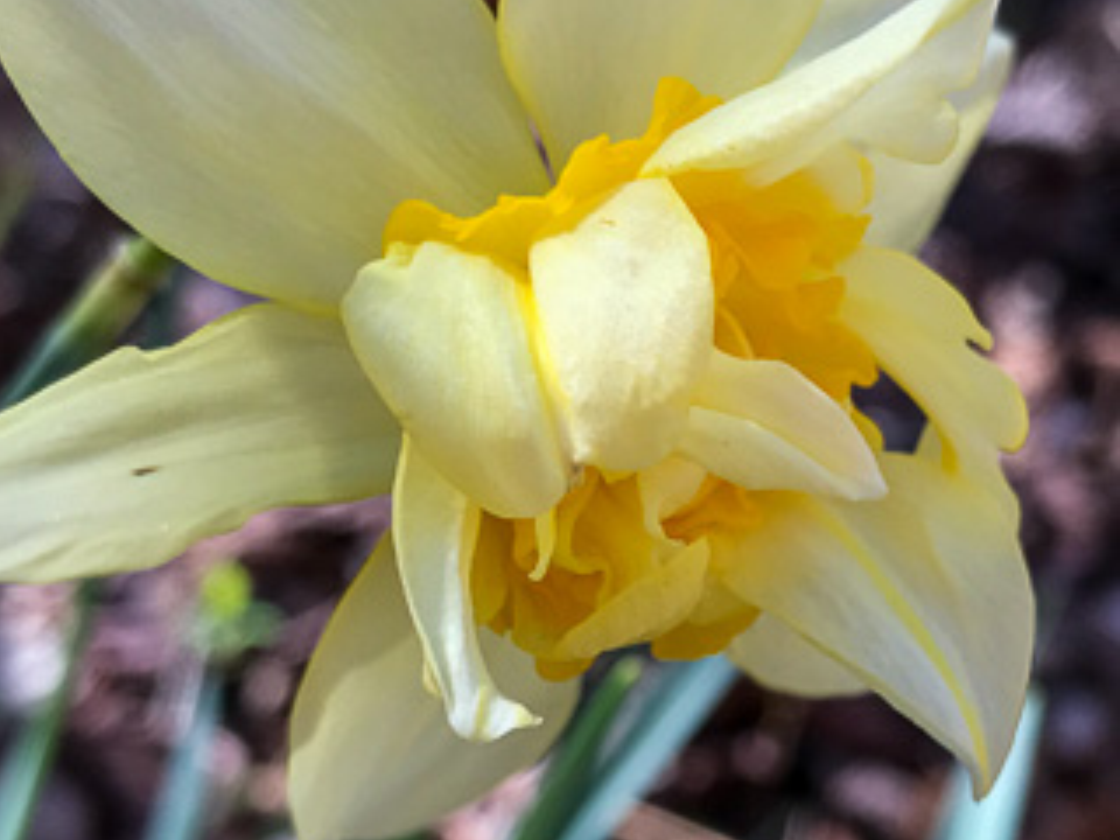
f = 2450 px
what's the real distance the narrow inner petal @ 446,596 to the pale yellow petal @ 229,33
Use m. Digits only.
0.038
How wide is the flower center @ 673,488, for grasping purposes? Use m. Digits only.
0.036
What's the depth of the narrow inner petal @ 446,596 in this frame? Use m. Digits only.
0.146
